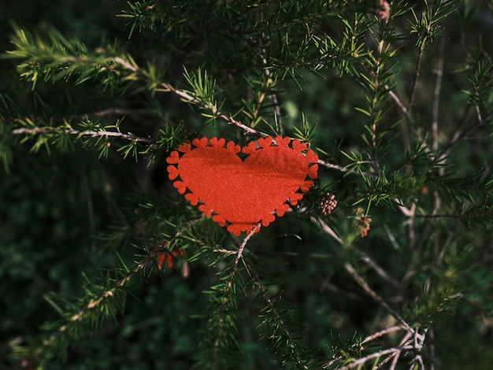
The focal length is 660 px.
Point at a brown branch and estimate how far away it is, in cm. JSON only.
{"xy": [193, 100], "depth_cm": 42.0}
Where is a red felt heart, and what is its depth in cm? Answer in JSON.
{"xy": [243, 179], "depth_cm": 44.5}
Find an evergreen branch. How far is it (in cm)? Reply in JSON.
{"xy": [89, 309], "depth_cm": 45.4}
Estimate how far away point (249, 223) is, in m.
0.45
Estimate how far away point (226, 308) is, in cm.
45.0
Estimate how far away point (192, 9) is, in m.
0.43
